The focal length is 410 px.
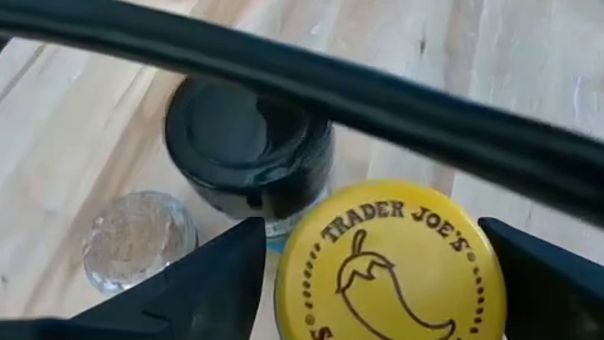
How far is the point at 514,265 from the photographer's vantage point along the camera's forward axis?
0.083m

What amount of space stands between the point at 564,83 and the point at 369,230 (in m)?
0.206

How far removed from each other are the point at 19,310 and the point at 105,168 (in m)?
0.074

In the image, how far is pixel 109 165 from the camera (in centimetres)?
22.3

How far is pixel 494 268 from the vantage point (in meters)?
0.082

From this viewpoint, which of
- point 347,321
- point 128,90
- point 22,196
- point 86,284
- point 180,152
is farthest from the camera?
point 128,90

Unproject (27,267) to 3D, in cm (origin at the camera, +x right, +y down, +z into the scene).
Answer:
(-12.8, 4.6, 20.3)

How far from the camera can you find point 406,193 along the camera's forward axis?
9.0 cm

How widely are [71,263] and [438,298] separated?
18.3cm

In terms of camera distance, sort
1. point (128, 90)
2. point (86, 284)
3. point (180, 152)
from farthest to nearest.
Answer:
point (128, 90) > point (86, 284) > point (180, 152)

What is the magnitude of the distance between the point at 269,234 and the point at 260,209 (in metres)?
0.018

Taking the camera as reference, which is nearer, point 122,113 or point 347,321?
point 347,321

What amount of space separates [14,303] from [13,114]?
105 mm

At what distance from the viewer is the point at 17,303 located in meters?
0.197

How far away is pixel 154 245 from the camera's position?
0.473 ft

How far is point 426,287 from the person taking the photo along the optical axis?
8.2 centimetres

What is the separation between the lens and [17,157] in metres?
0.228

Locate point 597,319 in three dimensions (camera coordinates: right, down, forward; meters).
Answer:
(0.046, 0.023, 0.061)

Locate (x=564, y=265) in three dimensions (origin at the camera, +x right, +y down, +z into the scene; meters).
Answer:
(0.048, 0.018, 0.072)

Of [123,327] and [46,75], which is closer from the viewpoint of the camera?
[123,327]

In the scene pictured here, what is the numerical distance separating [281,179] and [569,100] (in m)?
0.203

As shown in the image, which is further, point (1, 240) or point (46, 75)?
point (46, 75)

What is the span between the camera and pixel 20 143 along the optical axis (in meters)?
0.232
